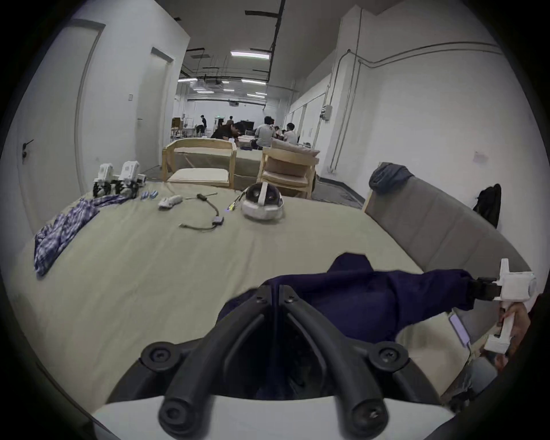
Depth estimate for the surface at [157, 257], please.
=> about 15.2 in
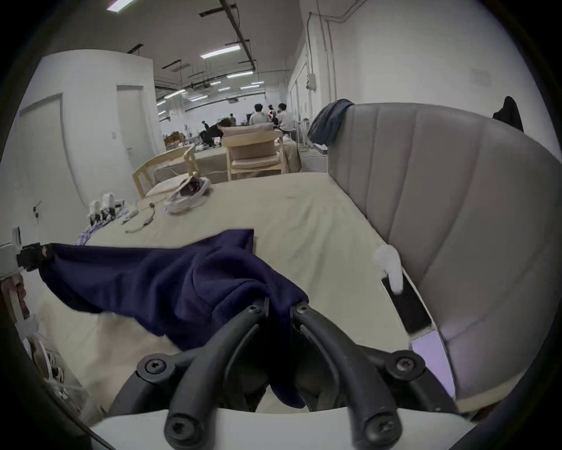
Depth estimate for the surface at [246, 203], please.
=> about 26.9 in
